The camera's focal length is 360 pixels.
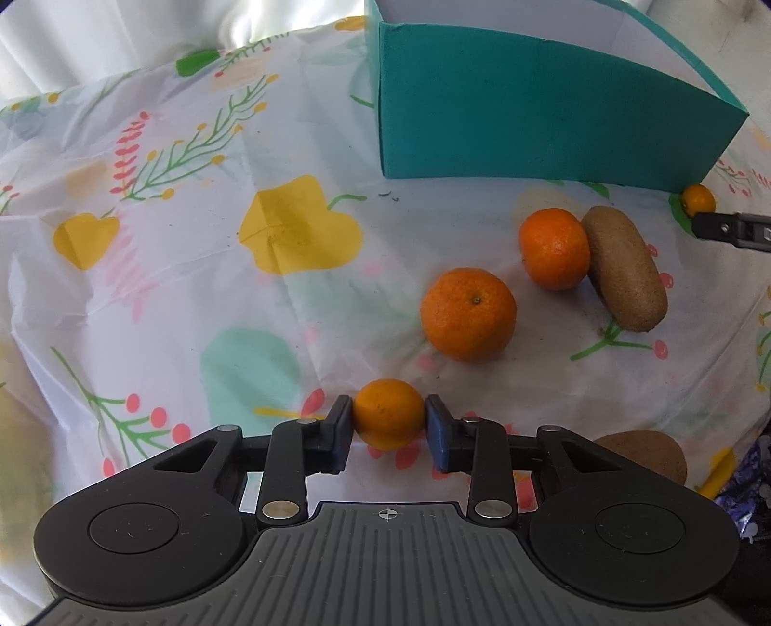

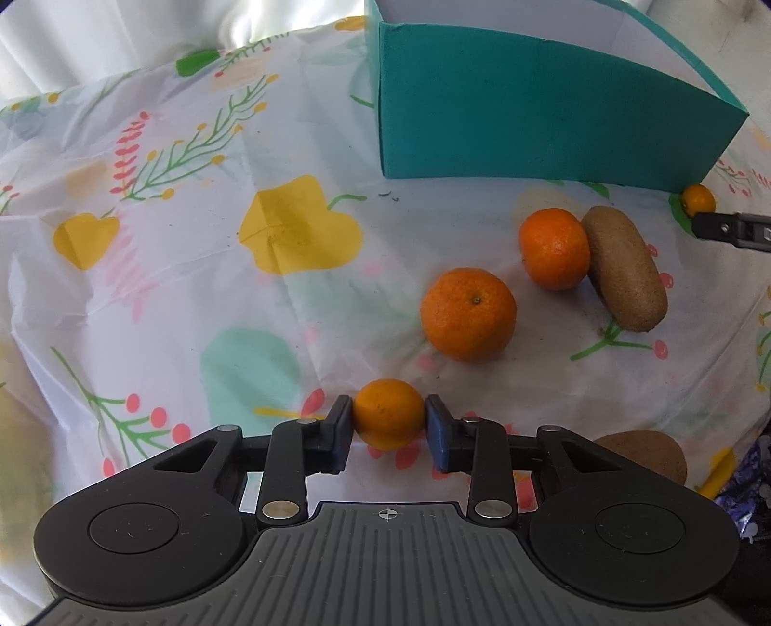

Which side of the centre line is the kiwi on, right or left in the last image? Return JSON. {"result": "right"}
